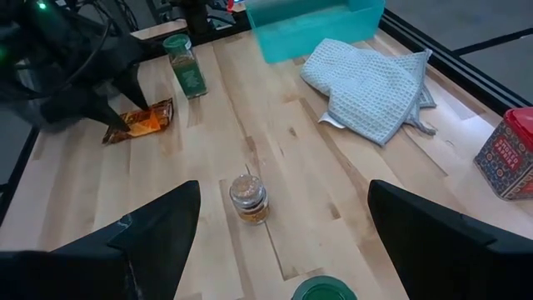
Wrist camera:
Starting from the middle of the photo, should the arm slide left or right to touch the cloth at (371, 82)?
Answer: Right.
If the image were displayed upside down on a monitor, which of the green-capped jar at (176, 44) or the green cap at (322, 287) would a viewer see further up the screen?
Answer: The green cap.
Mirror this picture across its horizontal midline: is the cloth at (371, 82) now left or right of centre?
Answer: Right.
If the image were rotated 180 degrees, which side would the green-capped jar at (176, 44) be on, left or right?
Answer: Right.
